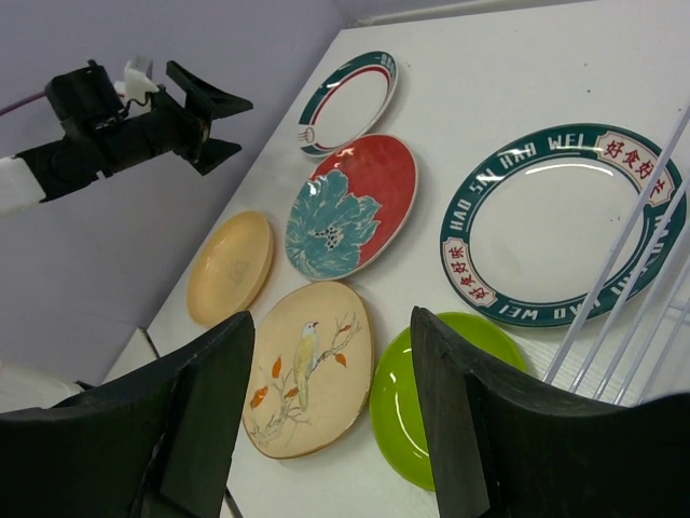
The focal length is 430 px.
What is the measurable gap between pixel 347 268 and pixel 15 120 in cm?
54.7

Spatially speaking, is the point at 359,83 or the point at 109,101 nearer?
the point at 109,101

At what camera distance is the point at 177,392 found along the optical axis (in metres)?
0.082

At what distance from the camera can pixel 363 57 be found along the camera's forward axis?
2.281ft

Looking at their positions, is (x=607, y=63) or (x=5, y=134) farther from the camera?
(x=5, y=134)

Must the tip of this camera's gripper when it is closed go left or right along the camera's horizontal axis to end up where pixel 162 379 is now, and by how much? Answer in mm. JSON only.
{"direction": "left", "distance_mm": 32}

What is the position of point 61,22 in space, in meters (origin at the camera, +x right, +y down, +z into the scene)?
(-0.415, -0.349, 0.613)

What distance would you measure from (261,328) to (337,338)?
0.406ft

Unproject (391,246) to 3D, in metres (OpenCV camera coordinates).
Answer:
(0.052, -0.018, 0.500)

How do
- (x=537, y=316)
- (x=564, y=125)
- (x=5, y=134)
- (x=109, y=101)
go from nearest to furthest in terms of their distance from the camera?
(x=537, y=316), (x=564, y=125), (x=109, y=101), (x=5, y=134)

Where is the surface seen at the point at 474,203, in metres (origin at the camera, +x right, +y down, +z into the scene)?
(0.132, -0.060, 0.438)

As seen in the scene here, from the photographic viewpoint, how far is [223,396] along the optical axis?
0.111 metres

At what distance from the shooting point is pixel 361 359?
1.456 feet

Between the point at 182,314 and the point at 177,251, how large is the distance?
5.54 inches

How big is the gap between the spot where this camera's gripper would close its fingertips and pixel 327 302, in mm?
360

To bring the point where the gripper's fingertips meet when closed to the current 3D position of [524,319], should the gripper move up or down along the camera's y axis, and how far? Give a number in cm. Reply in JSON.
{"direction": "down", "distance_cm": 2.8}

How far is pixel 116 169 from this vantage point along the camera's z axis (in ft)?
1.716

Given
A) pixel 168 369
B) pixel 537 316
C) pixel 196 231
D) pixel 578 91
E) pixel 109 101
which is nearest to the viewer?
pixel 168 369

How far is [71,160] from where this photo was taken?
477mm

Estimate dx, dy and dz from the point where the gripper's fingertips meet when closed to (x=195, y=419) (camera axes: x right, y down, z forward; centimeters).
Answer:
(-2.7, 1.4, -5.8)

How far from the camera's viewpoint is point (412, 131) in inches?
22.28

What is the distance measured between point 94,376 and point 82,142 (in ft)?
1.698

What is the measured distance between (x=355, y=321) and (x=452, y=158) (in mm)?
221

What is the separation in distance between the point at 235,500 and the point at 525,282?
399mm

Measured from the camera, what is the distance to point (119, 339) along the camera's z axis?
2.677ft

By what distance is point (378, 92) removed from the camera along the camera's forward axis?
2.147 feet

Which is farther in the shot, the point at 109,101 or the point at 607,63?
the point at 109,101
